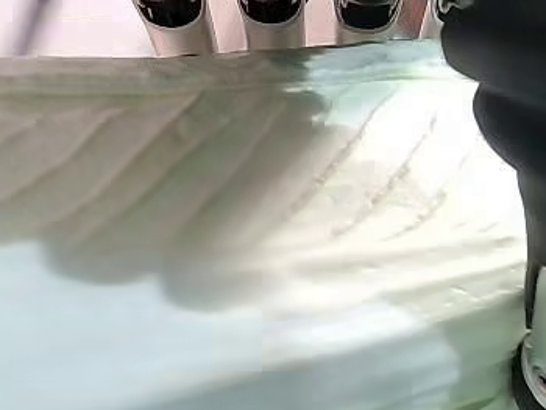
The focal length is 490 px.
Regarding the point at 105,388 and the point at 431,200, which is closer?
the point at 105,388

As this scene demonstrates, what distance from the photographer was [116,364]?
3.50 inches

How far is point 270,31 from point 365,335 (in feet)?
0.280

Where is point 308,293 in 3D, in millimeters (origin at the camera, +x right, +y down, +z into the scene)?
(7, 18, 95)

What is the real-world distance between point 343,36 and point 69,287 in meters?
0.093

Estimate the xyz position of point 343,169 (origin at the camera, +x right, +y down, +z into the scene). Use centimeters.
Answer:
(1.7, -0.8, 11.2)

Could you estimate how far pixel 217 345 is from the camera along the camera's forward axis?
91 millimetres

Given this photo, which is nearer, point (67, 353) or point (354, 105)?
point (67, 353)

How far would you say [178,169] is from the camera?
0.110m

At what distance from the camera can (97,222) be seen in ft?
0.340

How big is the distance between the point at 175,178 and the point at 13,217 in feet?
0.105

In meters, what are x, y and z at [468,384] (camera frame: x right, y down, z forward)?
(0.040, 0.036, 0.094)

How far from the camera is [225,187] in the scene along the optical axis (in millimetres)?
108

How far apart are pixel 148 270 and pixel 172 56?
0.206 feet

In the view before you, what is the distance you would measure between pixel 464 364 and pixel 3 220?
9.6 centimetres

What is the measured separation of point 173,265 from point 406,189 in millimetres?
53

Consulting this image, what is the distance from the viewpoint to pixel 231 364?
0.293 ft

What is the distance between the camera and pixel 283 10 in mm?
126

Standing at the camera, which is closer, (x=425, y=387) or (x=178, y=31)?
(x=425, y=387)

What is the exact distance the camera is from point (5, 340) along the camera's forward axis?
3.63 inches

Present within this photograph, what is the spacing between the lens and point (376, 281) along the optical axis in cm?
9.6
